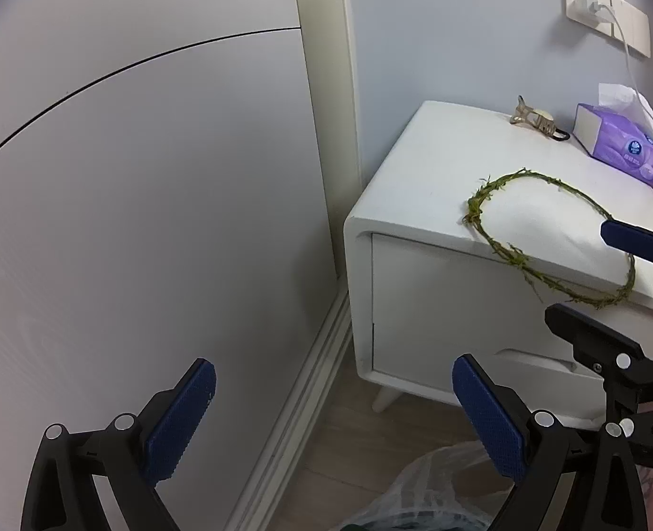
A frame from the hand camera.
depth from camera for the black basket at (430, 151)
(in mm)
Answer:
I can't see the black basket here.
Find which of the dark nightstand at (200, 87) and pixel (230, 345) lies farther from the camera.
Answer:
This photo doesn't show any dark nightstand.
